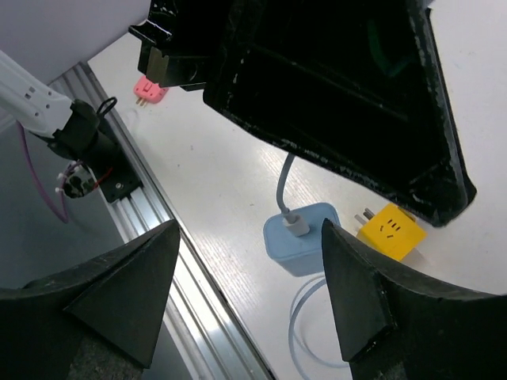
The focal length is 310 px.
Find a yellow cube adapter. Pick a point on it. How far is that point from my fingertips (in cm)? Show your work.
Where the fingertips would meet: at (248, 227), depth ≈ 14.9 cm
Yellow cube adapter: at (390, 233), depth ≈ 37.9 cm
Forward = object depth - fingertip depth = 37.9 - 14.9 = 23.0 cm
Right of the fingertips ≈ 16.5 cm
Down from the fingertips ≈ 3.6 cm
Total distance = √(forward² + right² + down²) = √(23.0² + 16.5² + 3.6²) = 28.5 cm
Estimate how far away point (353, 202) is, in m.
0.46
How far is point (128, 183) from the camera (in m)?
0.56
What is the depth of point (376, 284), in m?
0.08
